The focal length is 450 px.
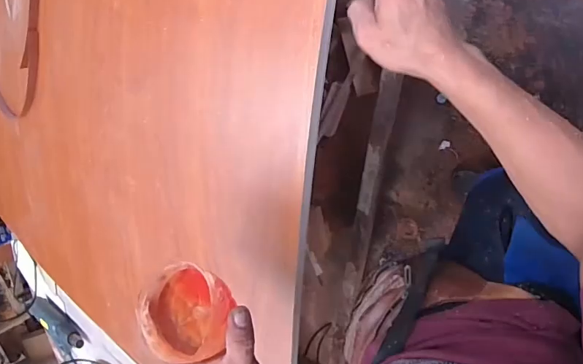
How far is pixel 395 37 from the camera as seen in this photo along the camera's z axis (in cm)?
34.3

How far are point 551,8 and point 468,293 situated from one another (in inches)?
35.91

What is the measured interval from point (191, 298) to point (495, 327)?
11.79 inches

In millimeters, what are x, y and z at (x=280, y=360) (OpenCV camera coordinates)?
(-25, 243, 581)

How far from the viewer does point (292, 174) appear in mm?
446

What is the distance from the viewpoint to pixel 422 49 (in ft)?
1.12

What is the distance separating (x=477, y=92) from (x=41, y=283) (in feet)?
4.59

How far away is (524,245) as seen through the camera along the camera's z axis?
0.50 metres

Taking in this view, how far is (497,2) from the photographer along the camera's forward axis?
1.06 meters

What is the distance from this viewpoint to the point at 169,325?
1.291 ft

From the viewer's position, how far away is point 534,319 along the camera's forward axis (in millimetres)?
406

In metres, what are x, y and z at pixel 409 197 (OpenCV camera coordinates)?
(0.375, 0.053, 1.423)

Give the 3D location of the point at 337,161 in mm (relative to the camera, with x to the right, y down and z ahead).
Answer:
(158, -70, 1556)

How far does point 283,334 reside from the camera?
549mm

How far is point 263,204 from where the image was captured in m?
0.49
